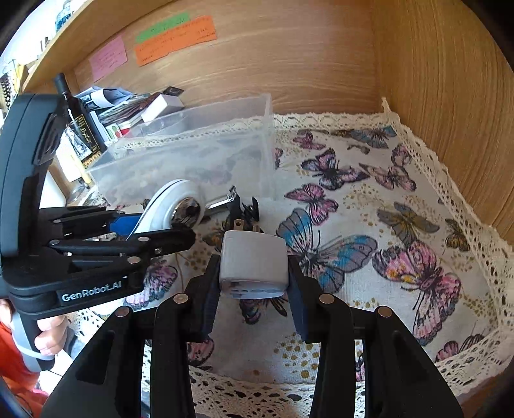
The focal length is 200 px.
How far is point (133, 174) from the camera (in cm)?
19.9
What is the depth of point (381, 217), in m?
0.14
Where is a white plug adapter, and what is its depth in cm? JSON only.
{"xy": [254, 258], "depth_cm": 9.6}
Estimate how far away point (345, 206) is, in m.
0.18
